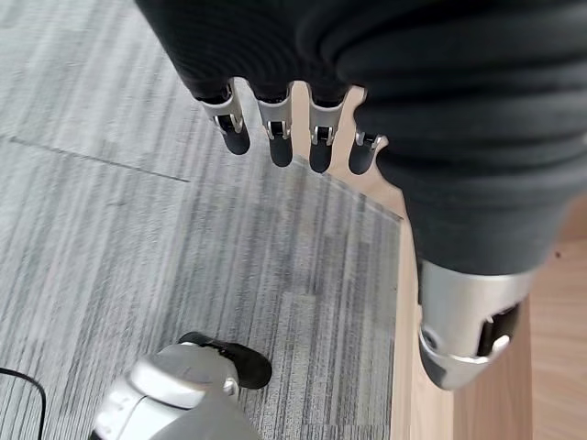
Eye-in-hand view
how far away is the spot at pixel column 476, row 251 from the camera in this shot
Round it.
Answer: 7 centimeters.
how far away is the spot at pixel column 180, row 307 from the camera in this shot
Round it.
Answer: 54 centimeters.
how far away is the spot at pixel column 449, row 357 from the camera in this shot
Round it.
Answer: 8 centimeters.
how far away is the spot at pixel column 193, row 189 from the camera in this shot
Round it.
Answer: 58 centimeters.
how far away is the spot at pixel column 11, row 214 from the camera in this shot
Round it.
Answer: 48 centimeters.
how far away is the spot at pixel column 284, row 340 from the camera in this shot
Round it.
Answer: 59 centimeters.
